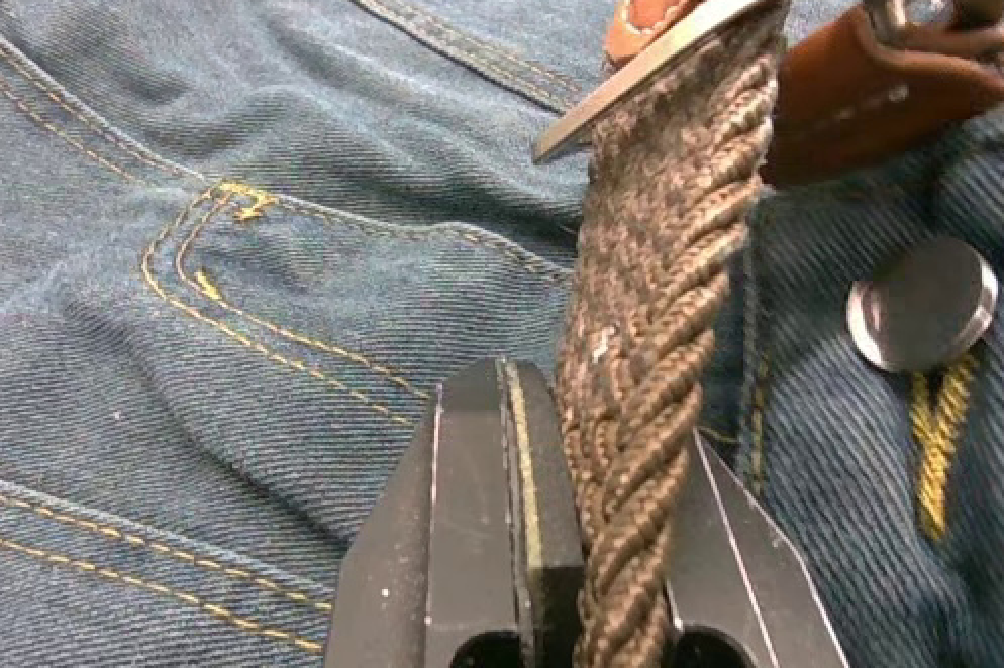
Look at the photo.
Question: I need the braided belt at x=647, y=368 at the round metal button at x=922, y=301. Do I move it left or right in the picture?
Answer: right

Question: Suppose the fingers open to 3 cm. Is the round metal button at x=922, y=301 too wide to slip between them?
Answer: nope

